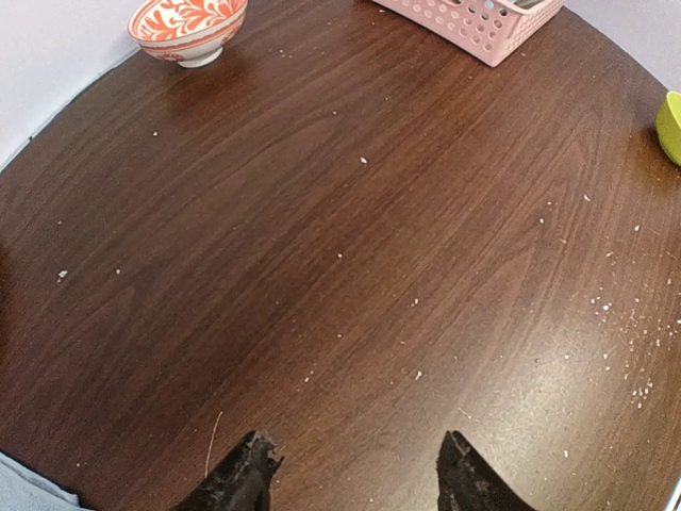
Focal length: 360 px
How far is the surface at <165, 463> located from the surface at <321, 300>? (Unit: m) 0.149 m
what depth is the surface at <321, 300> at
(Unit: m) 0.226 m
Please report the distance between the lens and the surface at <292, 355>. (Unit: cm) 21.4 cm
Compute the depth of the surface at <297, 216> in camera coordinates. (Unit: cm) 24.4 cm
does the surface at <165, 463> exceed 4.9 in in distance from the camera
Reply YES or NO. YES
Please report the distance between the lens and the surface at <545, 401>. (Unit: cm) 21.4 cm
